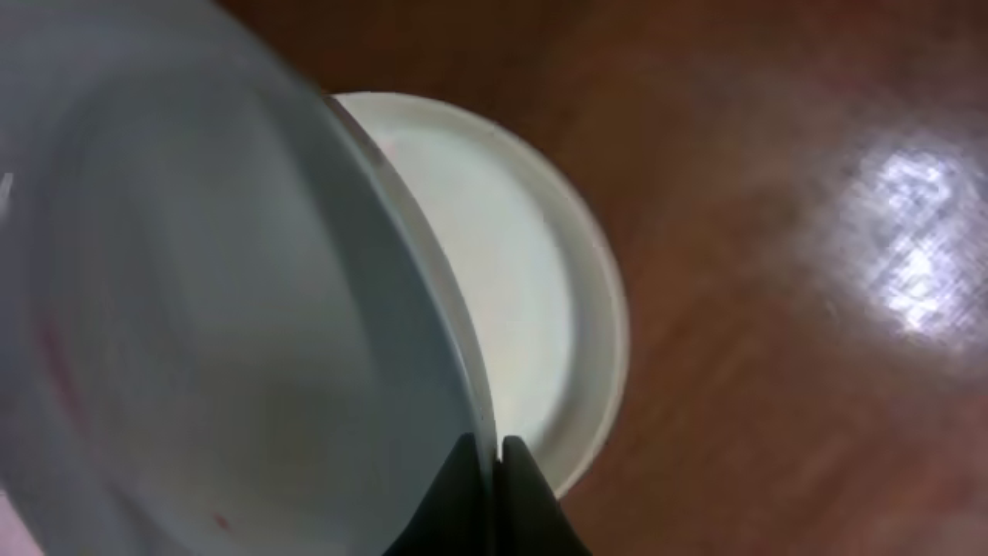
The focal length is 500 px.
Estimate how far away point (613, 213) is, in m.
0.20
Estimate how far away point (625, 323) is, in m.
0.20
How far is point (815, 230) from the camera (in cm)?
19.1
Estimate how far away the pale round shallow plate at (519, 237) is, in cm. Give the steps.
Physical size ≈ 15.3 cm
Opposite edges: (438, 102), (603, 443)
Size in the image = √((603 − 438)² + (443 − 102)²) = 379 px
Distance = focal length × physical size / size in the image = 500 × 15.3 / 379 = 20.2 cm
